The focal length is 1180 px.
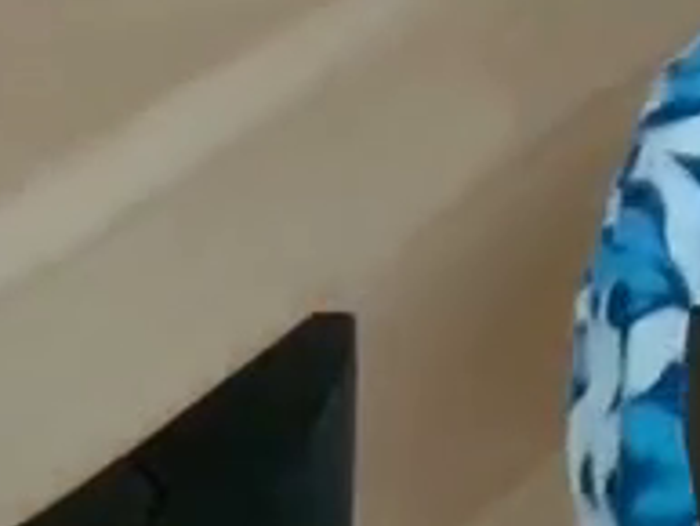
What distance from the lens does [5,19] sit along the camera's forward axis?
0.670 ft

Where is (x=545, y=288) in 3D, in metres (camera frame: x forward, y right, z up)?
(0.222, 0.037, -0.005)

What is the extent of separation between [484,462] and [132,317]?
2.63 inches

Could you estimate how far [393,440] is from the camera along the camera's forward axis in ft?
0.681

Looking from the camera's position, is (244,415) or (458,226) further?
(458,226)

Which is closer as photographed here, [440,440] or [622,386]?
[622,386]

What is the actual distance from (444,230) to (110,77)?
0.066 m

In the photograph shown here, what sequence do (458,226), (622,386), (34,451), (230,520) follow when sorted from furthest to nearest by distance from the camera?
(458,226)
(34,451)
(622,386)
(230,520)

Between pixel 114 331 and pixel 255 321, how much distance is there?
0.024 metres

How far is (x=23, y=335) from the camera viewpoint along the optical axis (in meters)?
0.195

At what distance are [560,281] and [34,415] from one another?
0.320ft

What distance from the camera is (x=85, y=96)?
0.205 meters

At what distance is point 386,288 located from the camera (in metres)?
0.213

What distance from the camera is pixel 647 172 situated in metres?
0.170

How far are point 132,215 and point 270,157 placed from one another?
0.088 ft

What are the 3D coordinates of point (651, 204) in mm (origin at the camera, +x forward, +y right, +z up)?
(168, 44, 9)

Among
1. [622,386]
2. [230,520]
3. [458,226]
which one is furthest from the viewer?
[458,226]

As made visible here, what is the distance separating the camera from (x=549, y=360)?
0.719ft

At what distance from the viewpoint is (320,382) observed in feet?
0.296

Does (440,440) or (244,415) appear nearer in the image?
(244,415)

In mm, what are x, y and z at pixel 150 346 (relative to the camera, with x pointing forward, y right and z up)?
(200, -33, -14)

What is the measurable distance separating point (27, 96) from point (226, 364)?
0.057 m

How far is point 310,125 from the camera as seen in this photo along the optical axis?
0.707 ft
